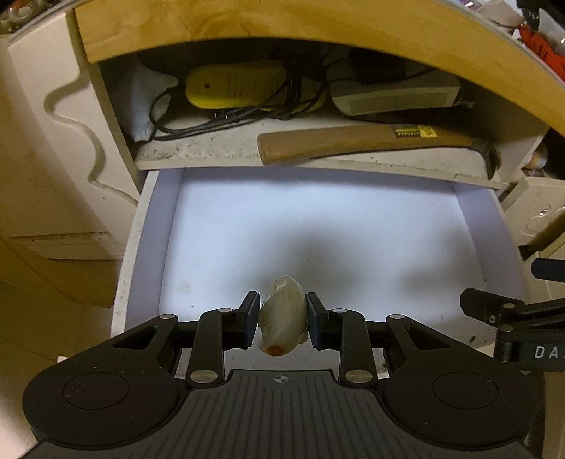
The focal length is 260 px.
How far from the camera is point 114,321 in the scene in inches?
6.37

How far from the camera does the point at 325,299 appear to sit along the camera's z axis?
0.826 feet

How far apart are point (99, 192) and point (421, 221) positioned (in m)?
0.38

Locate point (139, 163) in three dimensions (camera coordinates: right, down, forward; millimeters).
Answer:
(-135, -72, 217)

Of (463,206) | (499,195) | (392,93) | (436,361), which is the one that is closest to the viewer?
(436,361)

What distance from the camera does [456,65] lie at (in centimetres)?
12.1

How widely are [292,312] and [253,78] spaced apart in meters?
0.21

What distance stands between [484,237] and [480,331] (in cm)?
12.4

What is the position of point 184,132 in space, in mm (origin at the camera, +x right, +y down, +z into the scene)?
(-94, -103, 228)

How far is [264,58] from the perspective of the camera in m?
0.22

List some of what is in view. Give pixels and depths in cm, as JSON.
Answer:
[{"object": "grey box", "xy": [395, 96], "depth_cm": 23.1}, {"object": "wooden-handled hammer", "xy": [353, 142], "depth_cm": 21.8}, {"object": "open white drawer", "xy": [155, 226], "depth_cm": 23.1}]

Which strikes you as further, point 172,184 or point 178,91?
point 172,184

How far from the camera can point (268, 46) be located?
0.713 feet

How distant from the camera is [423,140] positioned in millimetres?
233

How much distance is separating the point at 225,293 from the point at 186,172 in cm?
16.9

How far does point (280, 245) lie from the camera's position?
27.8 centimetres

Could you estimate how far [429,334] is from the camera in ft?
0.26

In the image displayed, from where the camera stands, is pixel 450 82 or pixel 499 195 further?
pixel 499 195
